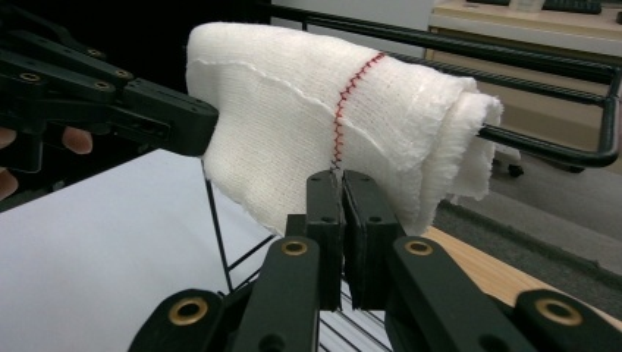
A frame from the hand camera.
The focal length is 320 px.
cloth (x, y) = (294, 110)
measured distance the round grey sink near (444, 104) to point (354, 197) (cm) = round grey sink not visible
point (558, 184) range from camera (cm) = 152.3
